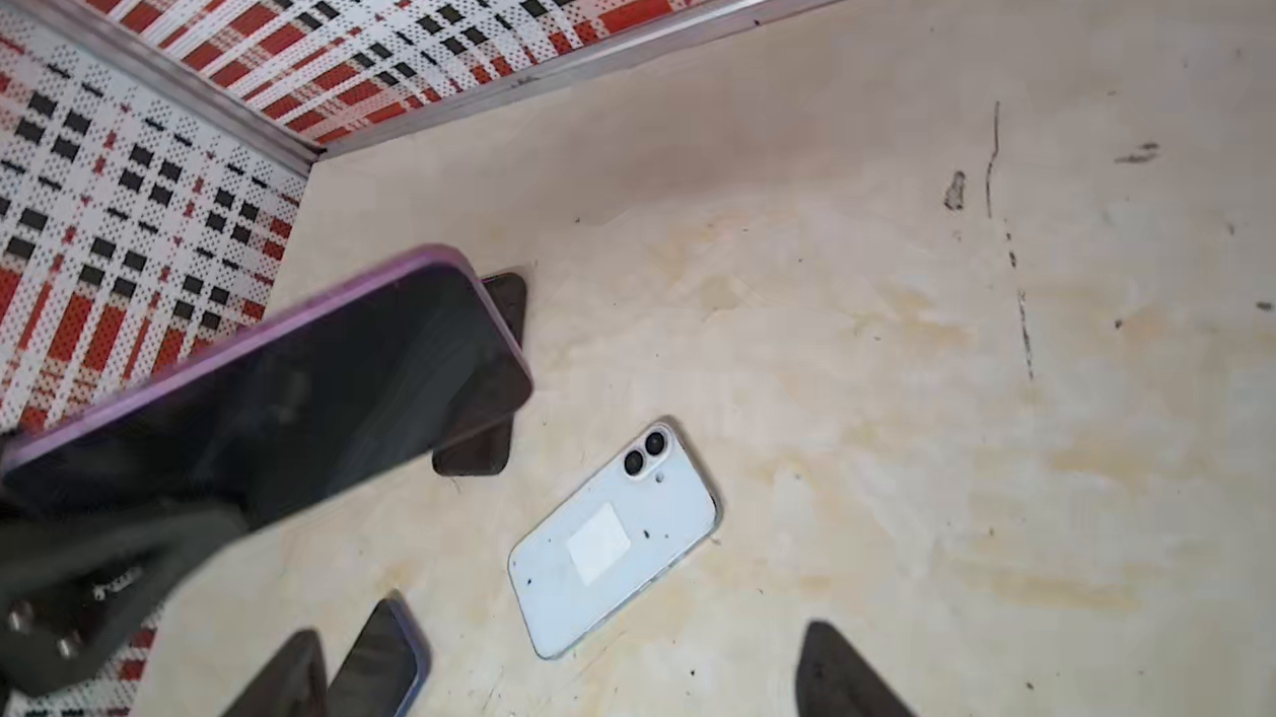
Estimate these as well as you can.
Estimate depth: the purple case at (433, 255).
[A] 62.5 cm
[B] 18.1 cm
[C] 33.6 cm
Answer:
[B]
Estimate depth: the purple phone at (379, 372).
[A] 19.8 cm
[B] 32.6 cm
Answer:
[A]
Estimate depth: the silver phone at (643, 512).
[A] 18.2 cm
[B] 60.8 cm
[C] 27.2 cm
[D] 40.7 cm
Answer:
[D]
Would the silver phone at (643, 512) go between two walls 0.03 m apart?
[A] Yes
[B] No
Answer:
[B]
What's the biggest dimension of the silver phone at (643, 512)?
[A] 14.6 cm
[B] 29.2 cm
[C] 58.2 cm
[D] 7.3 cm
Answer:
[A]
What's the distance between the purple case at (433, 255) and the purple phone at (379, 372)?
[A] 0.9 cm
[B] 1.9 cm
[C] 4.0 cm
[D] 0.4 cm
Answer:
[C]
